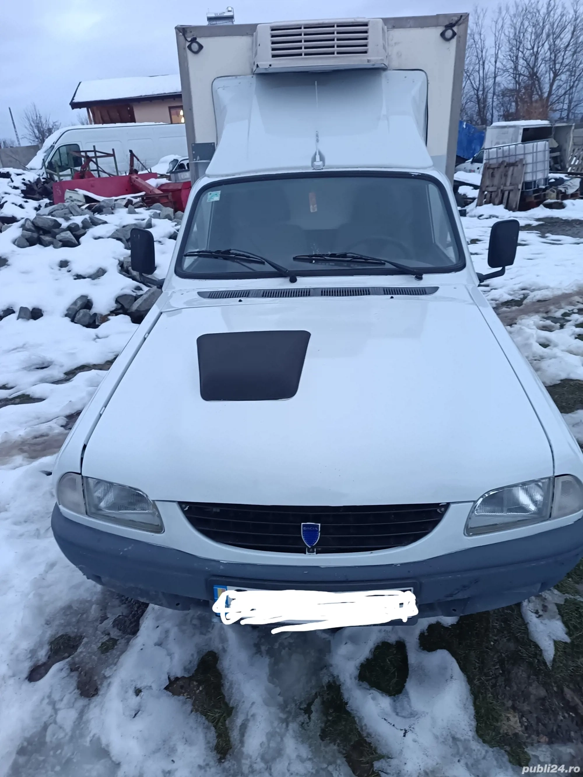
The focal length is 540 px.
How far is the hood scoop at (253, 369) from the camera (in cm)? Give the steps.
Edge pixels: (198, 366), (304, 363)
Actual span: about 35.3 cm
Apparent span = sqrt((304 - 198)^2 + (366 - 363)^2) = 106 px
Distance from the camera = focal length * actual span / apparent span = 540 * 35.3 / 106 = 179.8 cm
